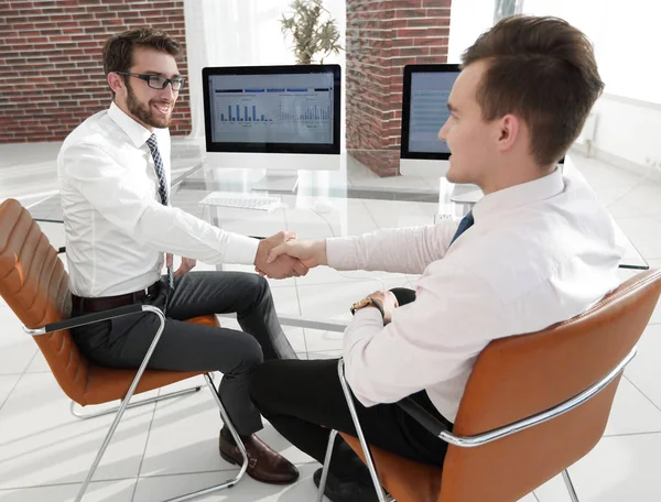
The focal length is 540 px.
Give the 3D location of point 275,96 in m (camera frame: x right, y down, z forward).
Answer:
(-0.25, -0.72, 2.50)

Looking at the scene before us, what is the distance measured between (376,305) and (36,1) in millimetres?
7085

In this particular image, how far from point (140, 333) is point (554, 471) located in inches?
43.2

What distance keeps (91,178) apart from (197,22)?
5558 millimetres

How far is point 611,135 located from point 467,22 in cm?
197

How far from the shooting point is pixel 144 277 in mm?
1669

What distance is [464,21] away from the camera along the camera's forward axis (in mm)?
4766

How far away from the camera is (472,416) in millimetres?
876

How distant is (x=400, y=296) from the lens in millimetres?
1497

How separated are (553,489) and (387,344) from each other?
3.55ft

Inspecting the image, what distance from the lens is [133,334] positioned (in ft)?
4.97

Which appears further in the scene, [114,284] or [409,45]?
[409,45]

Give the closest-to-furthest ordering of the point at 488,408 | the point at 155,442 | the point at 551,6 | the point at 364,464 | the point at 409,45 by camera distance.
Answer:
the point at 488,408, the point at 364,464, the point at 155,442, the point at 409,45, the point at 551,6

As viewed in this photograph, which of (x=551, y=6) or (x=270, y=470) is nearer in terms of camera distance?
(x=270, y=470)

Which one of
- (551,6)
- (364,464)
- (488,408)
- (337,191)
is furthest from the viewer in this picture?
(551,6)

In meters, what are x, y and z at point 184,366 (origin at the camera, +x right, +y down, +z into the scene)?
(-0.41, 0.32, 1.52)

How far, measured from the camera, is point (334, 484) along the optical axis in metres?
1.57

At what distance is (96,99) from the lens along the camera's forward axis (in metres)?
6.80

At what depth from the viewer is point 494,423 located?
2.93 ft

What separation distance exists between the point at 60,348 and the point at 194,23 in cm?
592

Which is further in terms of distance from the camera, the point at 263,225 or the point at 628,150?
the point at 628,150

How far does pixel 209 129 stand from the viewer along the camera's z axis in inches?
101

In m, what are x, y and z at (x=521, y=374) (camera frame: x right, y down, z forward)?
(0.30, 0.19, 0.85)
